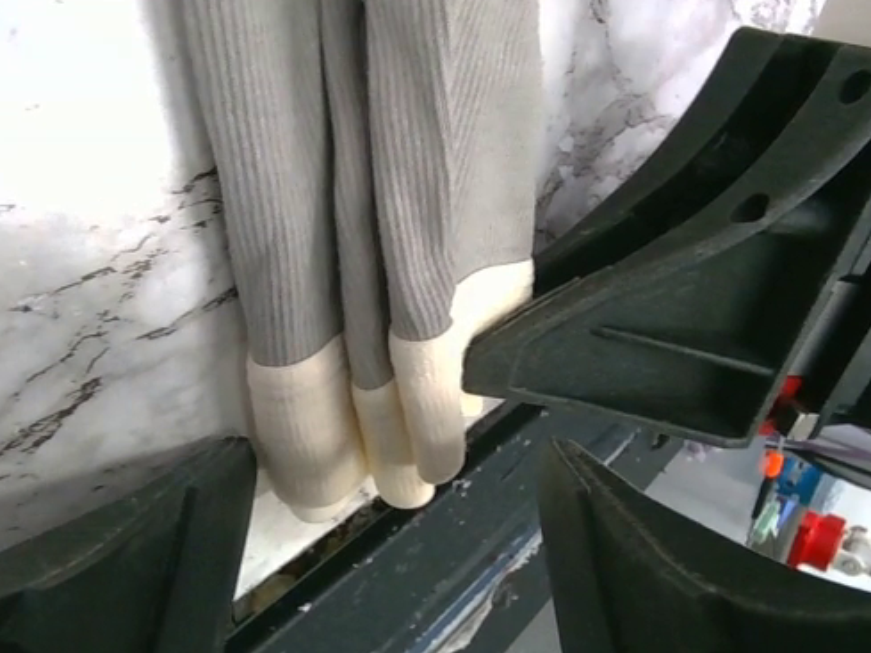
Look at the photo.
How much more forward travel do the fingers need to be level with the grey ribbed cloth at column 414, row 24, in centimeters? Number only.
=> 3
